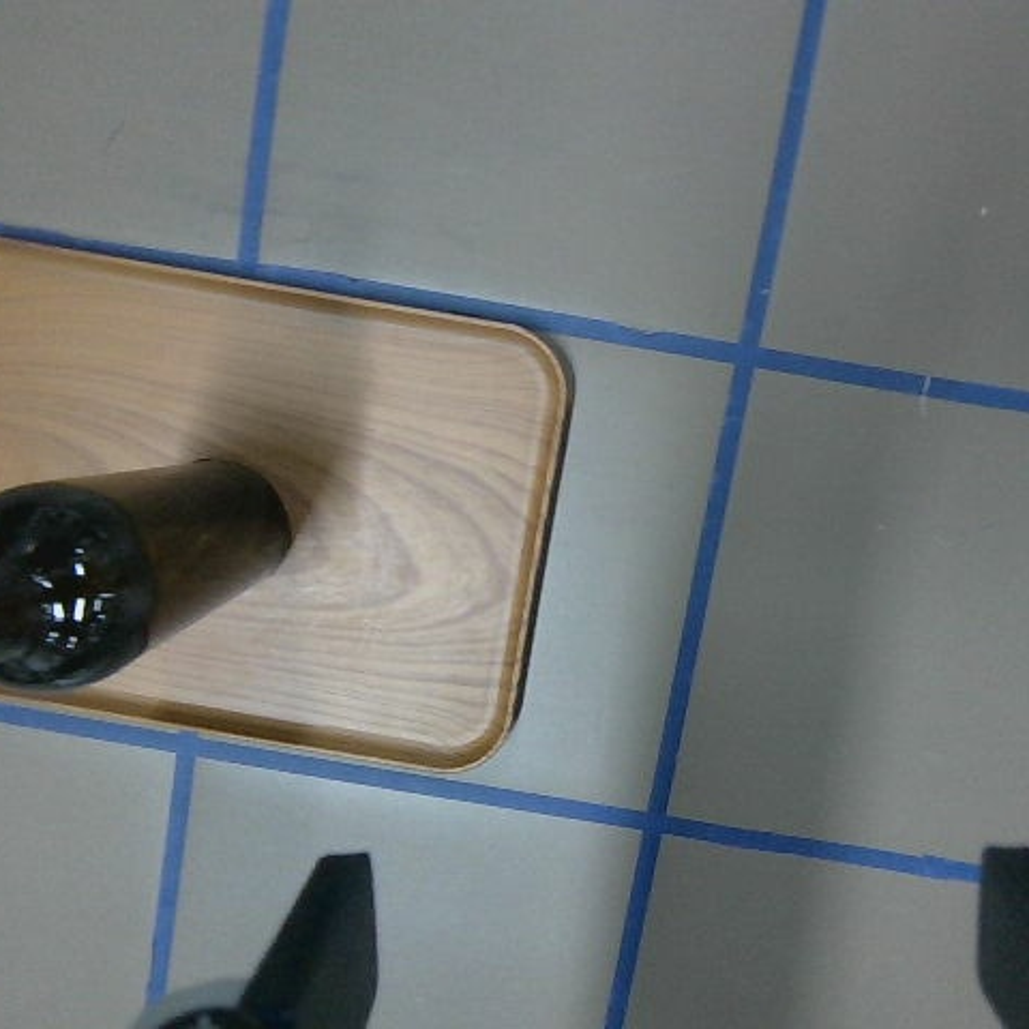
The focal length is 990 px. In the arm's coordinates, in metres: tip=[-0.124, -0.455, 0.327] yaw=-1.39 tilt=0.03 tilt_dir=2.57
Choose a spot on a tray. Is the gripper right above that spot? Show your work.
Tray: pixel (404, 429)
Where the gripper would land: (630, 549)
Error right in the picture ≈ -0.110 m
Error up in the picture ≈ 0.061 m
Picture right, in the arm's axes = (cos(yaw), sin(yaw)) = (cos(-1.39), sin(-1.39)) = (0.180, -0.984)
Picture up, in the arm's axes = (-sin(yaw), cos(yaw)) = (0.984, 0.180)
Move = error right × picture right + error up × picture up = -0.110 × (0.180, -0.984) + 0.061 × (0.984, 0.180) = (0.040, 0.119) m
Target = tip + move = (-0.124, -0.455) + (0.040, 0.119) = (-0.084, -0.336) m
Length of the move = √(0.040² + 0.119²) = 0.126 m
Lined up (within 0.02 m)? 0.126 ≥ 0.02, so no
